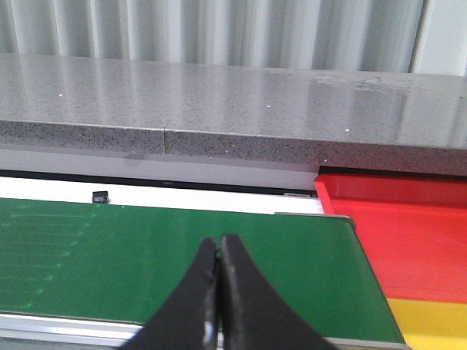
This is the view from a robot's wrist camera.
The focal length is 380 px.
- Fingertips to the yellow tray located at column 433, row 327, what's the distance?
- 30.7 centimetres
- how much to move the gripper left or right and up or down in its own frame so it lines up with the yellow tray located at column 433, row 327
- 18.4 centimetres right and 18.1 centimetres down
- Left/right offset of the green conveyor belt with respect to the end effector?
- 13.0 centimetres left
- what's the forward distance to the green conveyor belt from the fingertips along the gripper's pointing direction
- 16.5 centimetres
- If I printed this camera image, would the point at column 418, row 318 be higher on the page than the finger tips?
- no
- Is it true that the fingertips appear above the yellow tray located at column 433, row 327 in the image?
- yes
